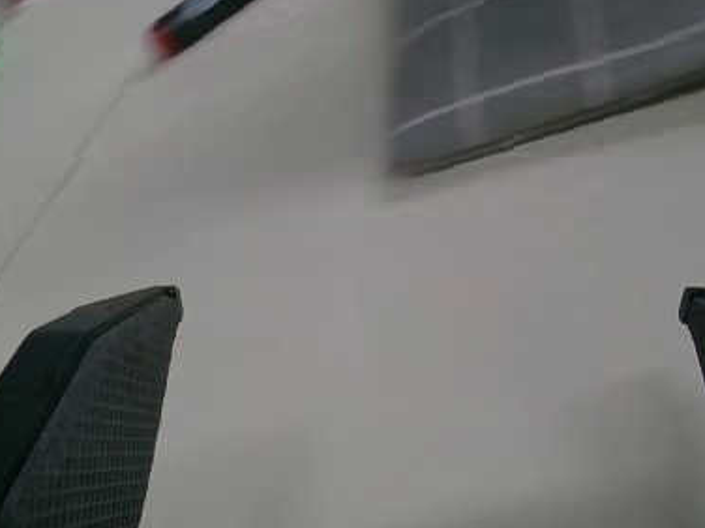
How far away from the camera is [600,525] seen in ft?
0.363

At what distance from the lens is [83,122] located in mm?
396

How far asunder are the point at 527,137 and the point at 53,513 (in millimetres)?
163

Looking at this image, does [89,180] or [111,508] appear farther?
[89,180]

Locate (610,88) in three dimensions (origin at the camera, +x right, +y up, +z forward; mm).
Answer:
(64, 44, 183)

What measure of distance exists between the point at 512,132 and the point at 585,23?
35 millimetres

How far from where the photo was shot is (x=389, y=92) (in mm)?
252

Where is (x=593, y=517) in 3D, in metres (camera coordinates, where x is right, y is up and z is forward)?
(0.036, -0.038, 0.112)

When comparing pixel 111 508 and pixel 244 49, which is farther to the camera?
pixel 244 49

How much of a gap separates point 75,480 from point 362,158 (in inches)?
6.91

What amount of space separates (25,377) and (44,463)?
0.034ft

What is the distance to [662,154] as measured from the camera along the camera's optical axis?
0.176 meters

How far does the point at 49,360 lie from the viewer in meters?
0.073

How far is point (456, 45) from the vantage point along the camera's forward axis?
0.222 m

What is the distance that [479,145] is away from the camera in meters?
0.203

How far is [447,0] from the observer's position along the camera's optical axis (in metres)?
0.238

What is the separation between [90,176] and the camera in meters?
0.341

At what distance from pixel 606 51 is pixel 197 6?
0.837ft

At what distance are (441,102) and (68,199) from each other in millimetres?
198

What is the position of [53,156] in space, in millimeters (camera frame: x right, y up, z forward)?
(-153, 55, 382)
